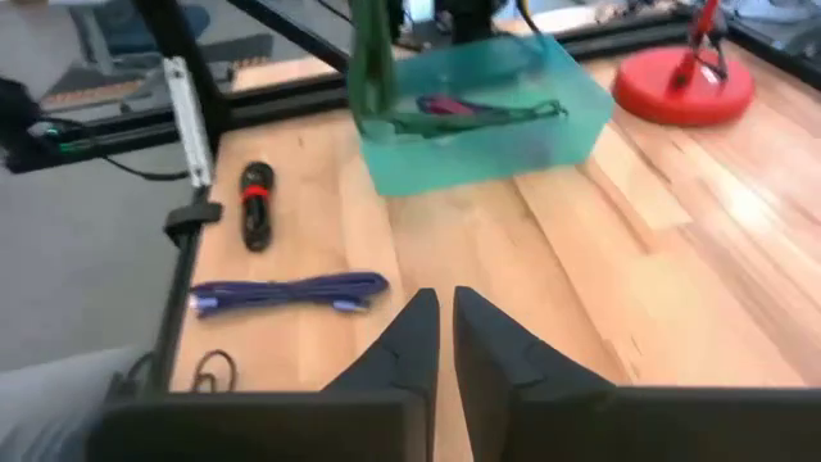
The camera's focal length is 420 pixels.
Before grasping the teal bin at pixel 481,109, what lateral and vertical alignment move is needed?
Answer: The alignment correction needed for the teal bin at pixel 481,109 in the end effector's frame is 0.076 m to the right and 0.020 m up.
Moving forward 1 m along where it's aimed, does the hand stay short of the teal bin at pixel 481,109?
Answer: No.
